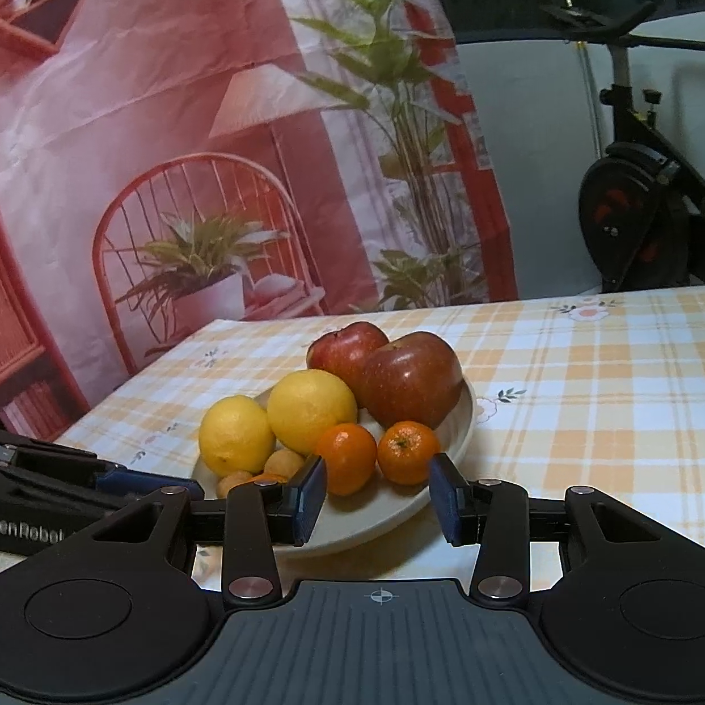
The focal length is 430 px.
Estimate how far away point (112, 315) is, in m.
0.674
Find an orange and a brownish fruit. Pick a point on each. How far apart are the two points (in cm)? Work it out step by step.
Orange: at (406, 447), depth ≈ 22.2 cm
Brownish fruit: at (413, 378), depth ≈ 24.1 cm
Difference in the image plane ≈ 3.7 cm
Depth difference = 24.1 − 22.2 = 1.9 cm
Total distance = √(difference in the image plane² + depth difference²) = √(3.7² + 1.9²) = 4.2 cm
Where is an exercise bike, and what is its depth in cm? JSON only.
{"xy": [655, 227], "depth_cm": 96.3}
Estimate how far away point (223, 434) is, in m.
0.258
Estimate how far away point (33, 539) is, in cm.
8.9
